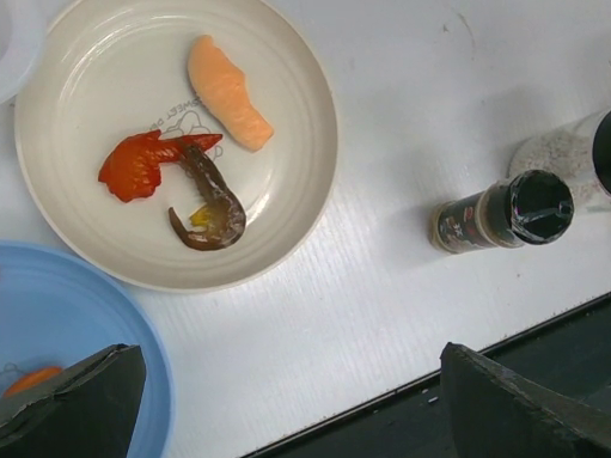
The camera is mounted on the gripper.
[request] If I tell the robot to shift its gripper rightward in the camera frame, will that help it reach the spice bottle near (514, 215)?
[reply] yes
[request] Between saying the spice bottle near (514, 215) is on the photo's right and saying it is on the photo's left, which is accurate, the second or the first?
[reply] the first
